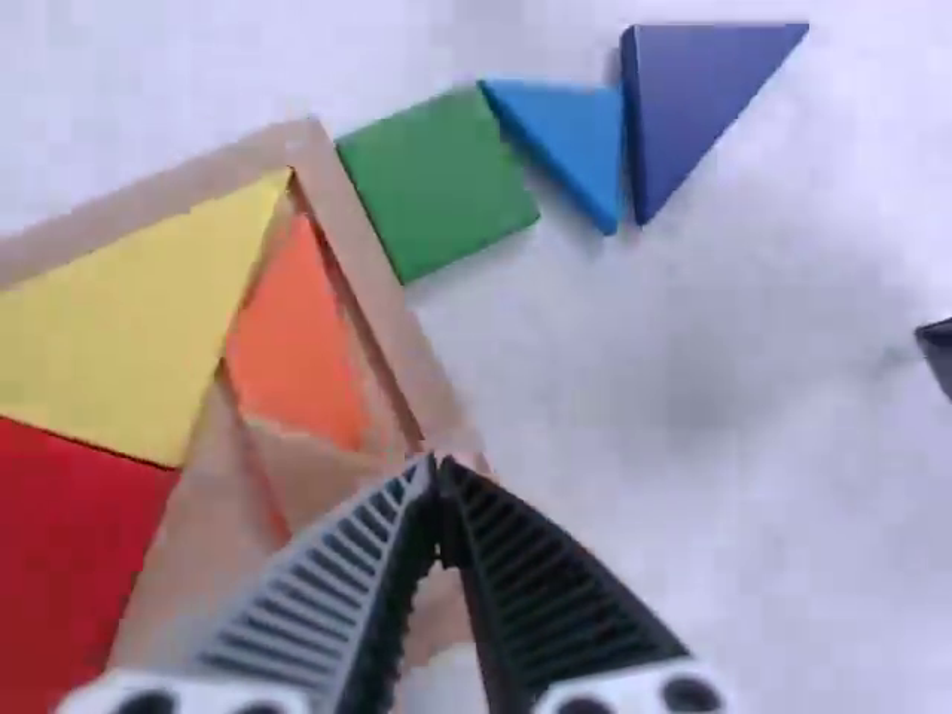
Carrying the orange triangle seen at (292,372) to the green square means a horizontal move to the right in the frame.
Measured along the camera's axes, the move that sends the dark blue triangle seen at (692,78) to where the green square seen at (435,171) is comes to 0.057 metres left, 0.022 metres down and 0.005 metres back.
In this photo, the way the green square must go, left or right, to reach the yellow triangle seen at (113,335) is left.
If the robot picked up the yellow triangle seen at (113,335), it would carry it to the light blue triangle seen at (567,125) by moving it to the right in the frame.
